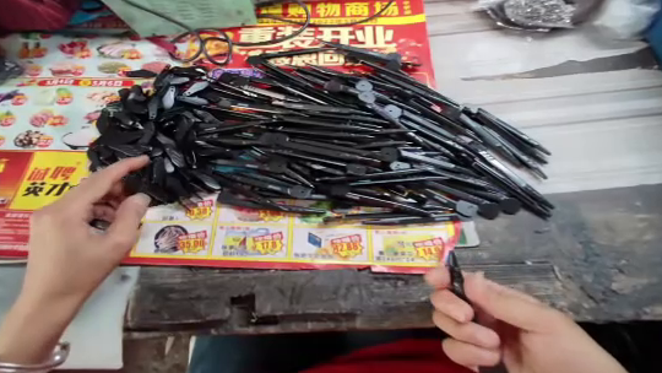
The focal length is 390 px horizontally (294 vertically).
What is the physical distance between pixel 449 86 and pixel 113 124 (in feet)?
1.187

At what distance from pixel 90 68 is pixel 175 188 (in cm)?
23.4

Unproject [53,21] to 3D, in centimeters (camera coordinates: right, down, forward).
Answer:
(-30.4, -23.4, 35.8)

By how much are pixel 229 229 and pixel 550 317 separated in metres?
0.246

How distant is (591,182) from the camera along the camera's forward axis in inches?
14.95

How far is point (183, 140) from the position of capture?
37.4 centimetres

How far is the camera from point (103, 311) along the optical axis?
13.00 inches

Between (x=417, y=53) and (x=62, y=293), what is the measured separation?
1.414ft

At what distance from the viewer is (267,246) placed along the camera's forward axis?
0.357 metres

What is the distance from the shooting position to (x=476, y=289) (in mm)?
285

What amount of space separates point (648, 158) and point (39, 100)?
636 millimetres

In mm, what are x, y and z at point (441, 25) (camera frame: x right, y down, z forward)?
(132, -252, 428)

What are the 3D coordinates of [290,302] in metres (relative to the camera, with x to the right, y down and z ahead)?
(-0.033, 0.113, 0.324)

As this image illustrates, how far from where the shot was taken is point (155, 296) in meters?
0.322

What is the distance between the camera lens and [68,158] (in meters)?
0.378

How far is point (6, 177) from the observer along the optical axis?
37.1cm

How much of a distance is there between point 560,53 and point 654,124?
0.132 meters

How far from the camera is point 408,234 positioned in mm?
362
